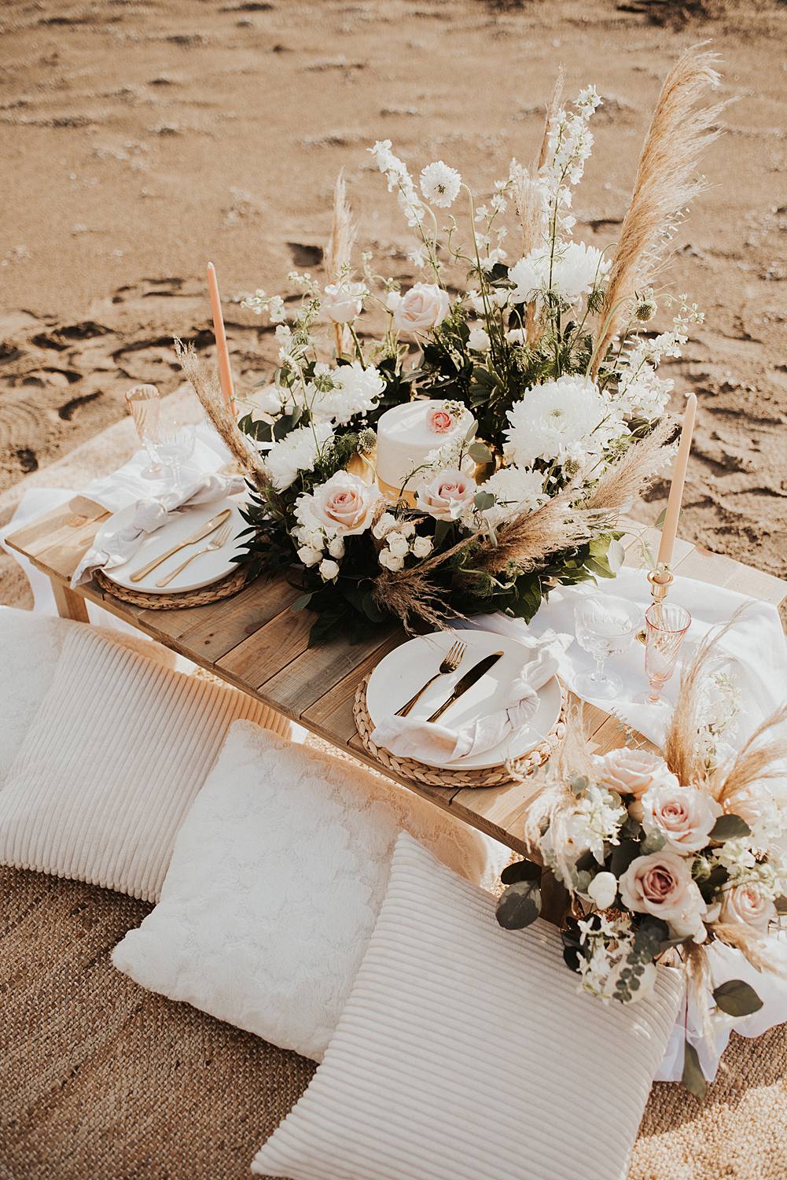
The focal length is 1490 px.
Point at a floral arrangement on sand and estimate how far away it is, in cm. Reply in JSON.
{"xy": [472, 385], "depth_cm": 239.2}
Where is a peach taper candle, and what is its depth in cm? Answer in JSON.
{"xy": [678, 484], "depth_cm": 208.9}
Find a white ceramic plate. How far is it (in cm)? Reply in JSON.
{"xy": [475, 701], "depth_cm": 209.0}
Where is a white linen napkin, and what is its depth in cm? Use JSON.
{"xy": [483, 727], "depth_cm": 201.3}
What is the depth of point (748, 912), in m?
1.79
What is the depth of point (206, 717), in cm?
236.4
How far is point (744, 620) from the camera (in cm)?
230.0
